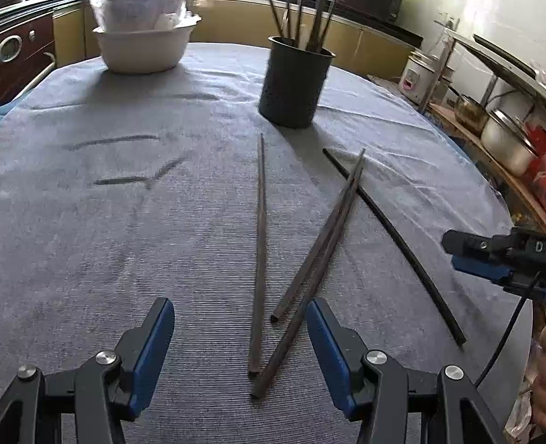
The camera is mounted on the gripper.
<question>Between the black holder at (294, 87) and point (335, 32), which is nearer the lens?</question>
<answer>the black holder at (294, 87)</answer>
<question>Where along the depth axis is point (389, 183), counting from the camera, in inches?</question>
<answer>roughly 12.0in</answer>
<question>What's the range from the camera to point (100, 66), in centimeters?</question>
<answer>roughly 39.6cm</answer>
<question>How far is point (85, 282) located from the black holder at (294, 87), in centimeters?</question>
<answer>roughly 28.6cm</answer>
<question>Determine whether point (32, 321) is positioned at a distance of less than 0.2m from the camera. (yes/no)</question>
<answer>yes</answer>
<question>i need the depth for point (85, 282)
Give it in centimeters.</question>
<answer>roughly 14.6cm</answer>
